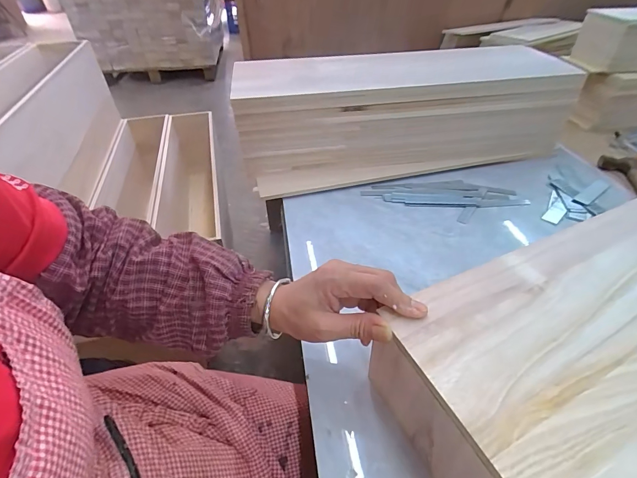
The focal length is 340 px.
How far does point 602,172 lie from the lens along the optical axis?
641mm

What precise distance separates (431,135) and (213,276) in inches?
19.07

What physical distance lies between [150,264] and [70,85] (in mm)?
882

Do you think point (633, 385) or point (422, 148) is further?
point (422, 148)

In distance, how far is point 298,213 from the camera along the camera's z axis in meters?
0.556

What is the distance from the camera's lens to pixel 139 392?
1.208 ft

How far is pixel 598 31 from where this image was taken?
724 mm

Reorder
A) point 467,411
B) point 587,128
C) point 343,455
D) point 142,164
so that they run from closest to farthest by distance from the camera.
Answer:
point 467,411, point 343,455, point 587,128, point 142,164

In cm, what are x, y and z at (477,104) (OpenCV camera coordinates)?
(27.4, -23.3, 59.0)

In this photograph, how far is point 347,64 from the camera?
654 millimetres

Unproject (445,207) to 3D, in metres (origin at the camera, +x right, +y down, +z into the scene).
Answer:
(0.210, -0.053, 0.563)

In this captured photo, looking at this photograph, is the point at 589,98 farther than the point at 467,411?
Yes

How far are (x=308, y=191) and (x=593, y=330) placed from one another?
0.438 meters

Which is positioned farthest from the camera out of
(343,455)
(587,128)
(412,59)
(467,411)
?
(587,128)

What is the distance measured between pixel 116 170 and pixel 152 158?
0.405ft

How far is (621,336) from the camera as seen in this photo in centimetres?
25.6

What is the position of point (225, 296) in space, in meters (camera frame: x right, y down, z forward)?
(-0.082, 0.051, 0.301)

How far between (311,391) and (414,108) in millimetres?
472

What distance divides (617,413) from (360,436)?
0.191 m

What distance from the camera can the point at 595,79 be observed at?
72.7 cm

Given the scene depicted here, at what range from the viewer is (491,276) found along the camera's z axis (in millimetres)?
304

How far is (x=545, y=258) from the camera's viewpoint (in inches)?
12.49

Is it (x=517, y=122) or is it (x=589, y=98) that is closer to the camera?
(x=517, y=122)
